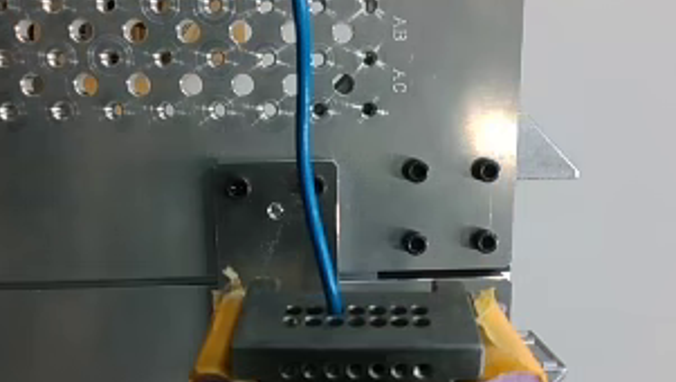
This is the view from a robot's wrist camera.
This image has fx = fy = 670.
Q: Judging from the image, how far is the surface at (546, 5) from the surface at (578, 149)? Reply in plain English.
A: The surface at (546, 5) and the surface at (578, 149) are 0.065m apart.
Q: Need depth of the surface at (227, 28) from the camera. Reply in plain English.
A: The range from the camera to the surface at (227, 28) is 0.266m.
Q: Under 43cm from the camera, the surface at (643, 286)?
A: Yes.
